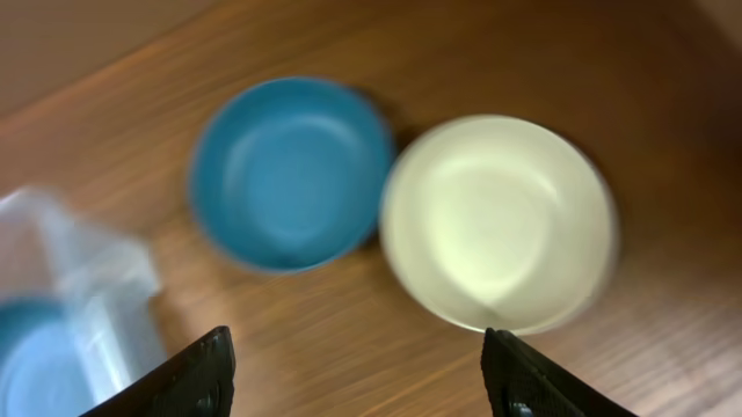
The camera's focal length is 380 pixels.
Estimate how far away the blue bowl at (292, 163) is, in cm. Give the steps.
True size ≈ 20.5 cm
Edge pixels: (264, 268), (314, 79)
Size in pixels = √((314 − 264)² + (268 − 79)²) = 196 px
Distance from the camera = focal length × true size ÷ size in pixels = 380 × 20.5 ÷ 196 = 39.7 cm
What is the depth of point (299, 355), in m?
0.376
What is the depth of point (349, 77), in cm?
44.4
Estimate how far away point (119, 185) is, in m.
0.436
